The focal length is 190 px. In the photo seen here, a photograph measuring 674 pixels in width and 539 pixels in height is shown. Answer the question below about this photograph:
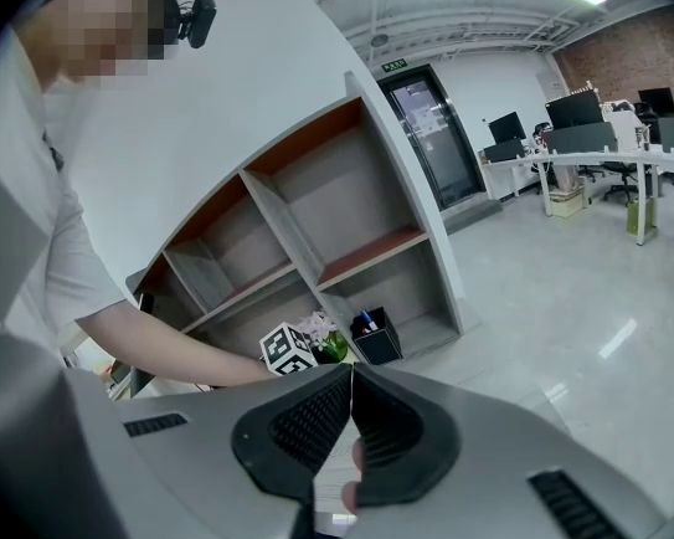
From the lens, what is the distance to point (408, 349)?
0.453 meters

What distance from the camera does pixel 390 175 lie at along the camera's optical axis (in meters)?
0.392

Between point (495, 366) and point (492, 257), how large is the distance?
1910 mm

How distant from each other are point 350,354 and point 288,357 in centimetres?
20.9

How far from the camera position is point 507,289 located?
1208 mm

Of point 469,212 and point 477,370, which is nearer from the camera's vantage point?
point 477,370

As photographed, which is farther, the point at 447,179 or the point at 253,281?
the point at 447,179

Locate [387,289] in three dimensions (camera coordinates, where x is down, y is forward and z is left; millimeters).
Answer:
(59, 519, -145)

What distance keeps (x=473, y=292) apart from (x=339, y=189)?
5.243 ft

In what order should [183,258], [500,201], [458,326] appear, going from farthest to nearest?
[500,201]
[183,258]
[458,326]

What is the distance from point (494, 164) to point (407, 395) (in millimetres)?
3604

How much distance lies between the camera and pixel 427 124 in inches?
90.96

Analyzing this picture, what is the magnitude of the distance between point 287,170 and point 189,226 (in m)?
0.277

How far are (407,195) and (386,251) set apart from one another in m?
0.117

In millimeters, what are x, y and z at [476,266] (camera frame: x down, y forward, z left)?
(-38, 1656, -1447)

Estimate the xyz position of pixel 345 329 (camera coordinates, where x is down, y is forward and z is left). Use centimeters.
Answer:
(14.2, 42.9, -1.9)

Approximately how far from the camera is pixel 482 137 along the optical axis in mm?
2125

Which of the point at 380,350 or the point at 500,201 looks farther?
the point at 500,201

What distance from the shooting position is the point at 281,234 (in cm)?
35.4

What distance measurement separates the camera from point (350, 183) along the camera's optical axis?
42.9 cm

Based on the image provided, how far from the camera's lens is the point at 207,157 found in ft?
1.436

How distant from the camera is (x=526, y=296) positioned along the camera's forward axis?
1043 mm

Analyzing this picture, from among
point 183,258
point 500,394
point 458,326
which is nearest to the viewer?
point 500,394
